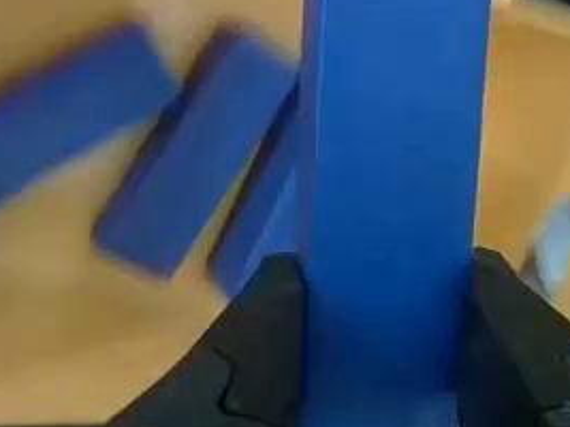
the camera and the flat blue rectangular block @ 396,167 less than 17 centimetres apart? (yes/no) Yes
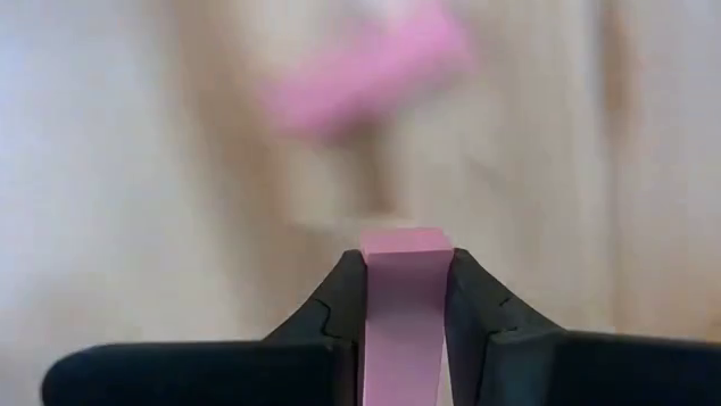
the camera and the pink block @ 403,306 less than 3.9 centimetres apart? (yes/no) No
